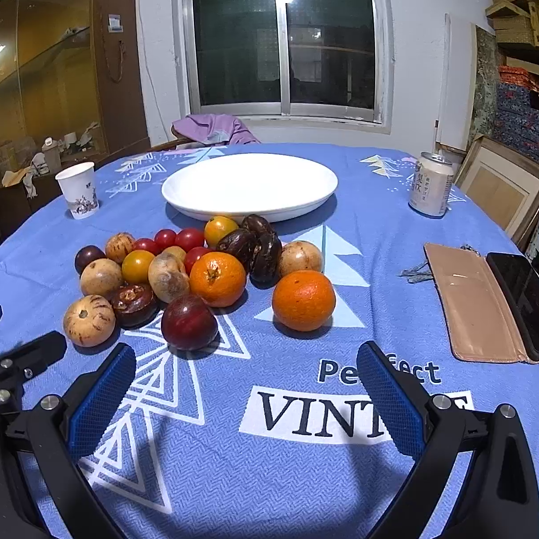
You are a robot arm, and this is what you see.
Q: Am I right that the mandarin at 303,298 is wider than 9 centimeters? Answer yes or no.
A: no
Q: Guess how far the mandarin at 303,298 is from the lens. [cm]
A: 18.3 centimeters or so.
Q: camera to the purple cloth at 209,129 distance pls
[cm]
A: The camera is 113.2 centimeters from the purple cloth at 209,129.
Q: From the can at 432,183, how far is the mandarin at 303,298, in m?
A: I'd say 0.299 meters.
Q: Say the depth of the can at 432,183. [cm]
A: Roughly 31.6 centimeters.
